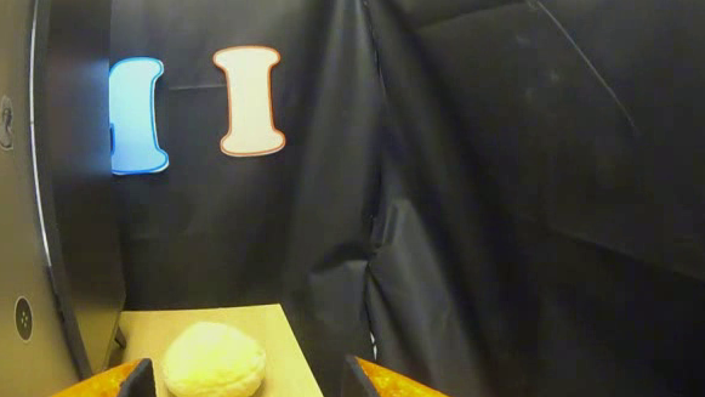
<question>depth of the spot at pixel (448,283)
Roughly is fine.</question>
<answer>It's roughly 82 cm from the lens.</answer>
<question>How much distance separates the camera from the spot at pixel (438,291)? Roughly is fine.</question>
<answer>85 cm, roughly.</answer>
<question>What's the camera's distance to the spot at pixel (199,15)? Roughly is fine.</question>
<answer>Maybe 78 cm.</answer>
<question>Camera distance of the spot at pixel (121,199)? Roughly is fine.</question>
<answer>Roughly 72 cm.</answer>
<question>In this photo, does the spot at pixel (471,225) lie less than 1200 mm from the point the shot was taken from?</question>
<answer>yep</answer>
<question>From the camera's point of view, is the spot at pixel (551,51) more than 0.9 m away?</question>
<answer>nope</answer>
